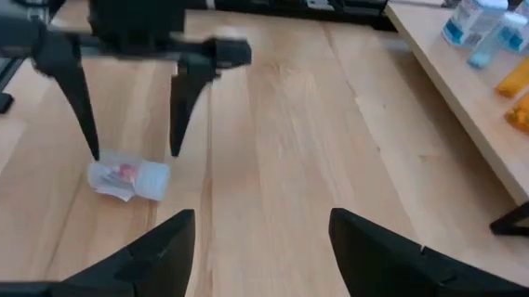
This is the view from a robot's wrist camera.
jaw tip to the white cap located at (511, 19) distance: 43 centimeters
